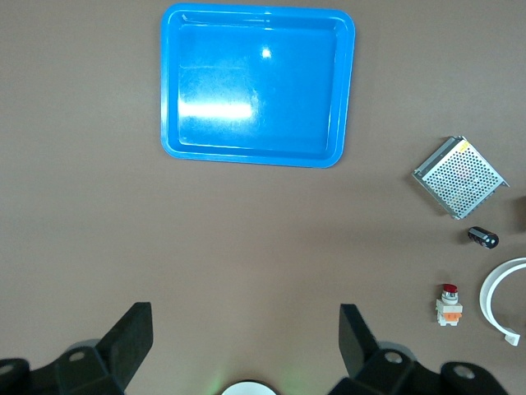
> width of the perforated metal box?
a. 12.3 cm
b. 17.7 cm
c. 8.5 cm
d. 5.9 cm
a.
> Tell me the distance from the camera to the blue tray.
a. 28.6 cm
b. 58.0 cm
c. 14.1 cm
b.
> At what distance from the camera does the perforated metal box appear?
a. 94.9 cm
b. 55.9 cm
b.
